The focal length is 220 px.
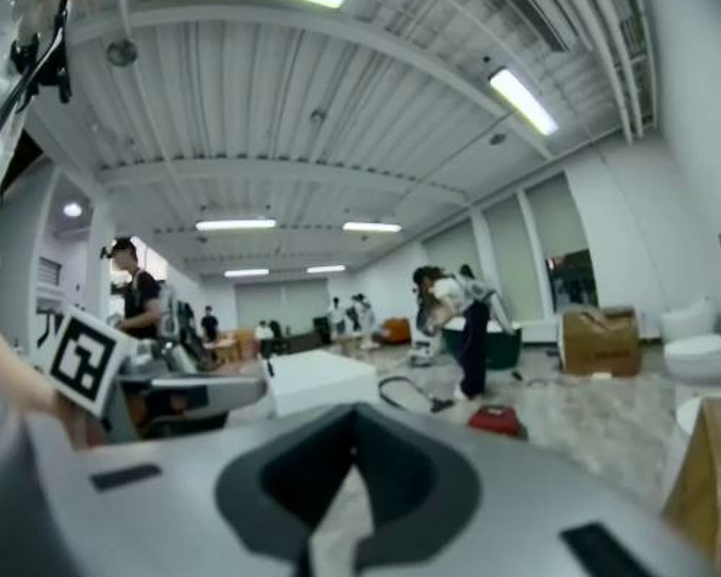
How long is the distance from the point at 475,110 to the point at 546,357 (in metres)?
3.180

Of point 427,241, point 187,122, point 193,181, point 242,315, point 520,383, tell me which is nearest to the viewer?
point 187,122

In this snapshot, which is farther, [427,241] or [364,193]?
[427,241]

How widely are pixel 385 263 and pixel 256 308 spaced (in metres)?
4.514

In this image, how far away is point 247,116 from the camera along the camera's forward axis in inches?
65.27

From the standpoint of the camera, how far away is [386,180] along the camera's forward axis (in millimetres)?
2995

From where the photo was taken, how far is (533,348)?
116.06 inches

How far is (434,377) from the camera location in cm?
268.5

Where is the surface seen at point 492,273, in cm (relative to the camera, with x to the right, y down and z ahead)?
(242.9, -29.5, 369.9)

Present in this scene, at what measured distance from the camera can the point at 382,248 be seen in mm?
6603

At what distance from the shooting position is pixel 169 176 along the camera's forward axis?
70.92 inches

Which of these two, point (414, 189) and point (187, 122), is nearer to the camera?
point (187, 122)

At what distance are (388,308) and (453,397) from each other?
4.865m

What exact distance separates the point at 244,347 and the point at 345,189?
5.794m

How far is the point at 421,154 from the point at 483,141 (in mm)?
856

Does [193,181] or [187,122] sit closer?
[187,122]

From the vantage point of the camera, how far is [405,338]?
5.694 metres

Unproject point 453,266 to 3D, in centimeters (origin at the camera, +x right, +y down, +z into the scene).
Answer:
(204.7, -50.5, 462.9)

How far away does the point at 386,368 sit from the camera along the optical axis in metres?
3.508

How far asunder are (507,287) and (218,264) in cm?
675.8

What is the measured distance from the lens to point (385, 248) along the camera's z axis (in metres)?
6.536

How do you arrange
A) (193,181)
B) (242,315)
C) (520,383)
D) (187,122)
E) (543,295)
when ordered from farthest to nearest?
(242,315) → (543,295) → (193,181) → (520,383) → (187,122)

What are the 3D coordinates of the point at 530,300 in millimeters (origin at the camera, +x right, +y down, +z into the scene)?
(2850, 182, 3159)
